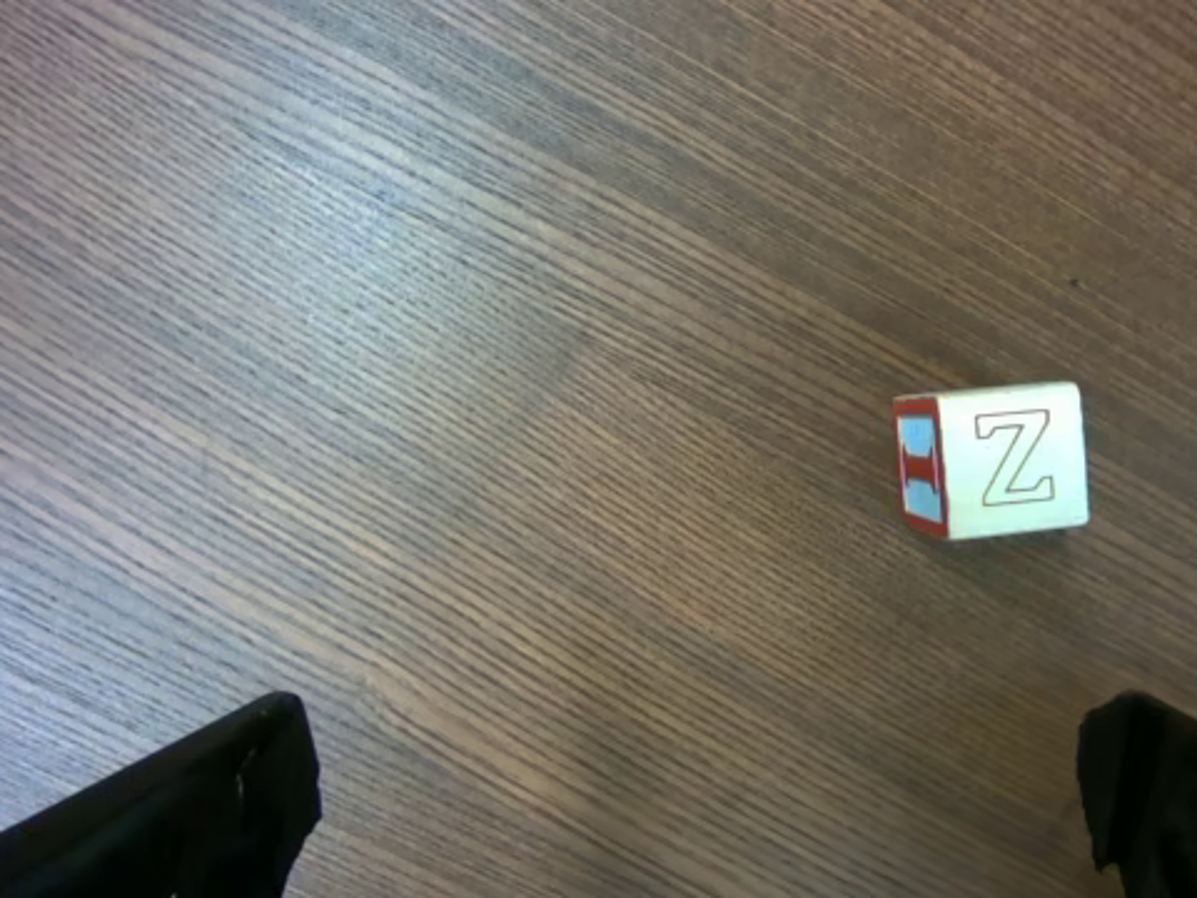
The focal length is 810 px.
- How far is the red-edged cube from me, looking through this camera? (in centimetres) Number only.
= 16.3
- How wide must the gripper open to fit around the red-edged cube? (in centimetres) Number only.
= 3.9
